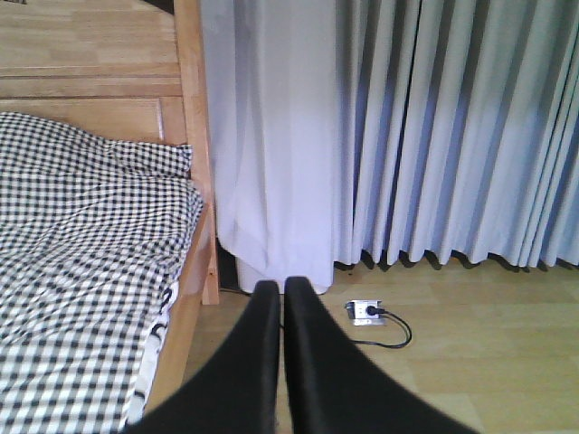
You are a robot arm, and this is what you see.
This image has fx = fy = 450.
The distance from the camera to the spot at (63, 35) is 121 centimetres.
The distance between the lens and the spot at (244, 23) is 133 centimetres.
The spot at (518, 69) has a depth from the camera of 148 centimetres.
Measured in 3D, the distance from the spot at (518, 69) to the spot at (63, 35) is 138 centimetres.
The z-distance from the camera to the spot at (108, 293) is 74 centimetres.
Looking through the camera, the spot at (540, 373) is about 133 centimetres away.
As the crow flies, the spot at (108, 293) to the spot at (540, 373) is 125 centimetres.
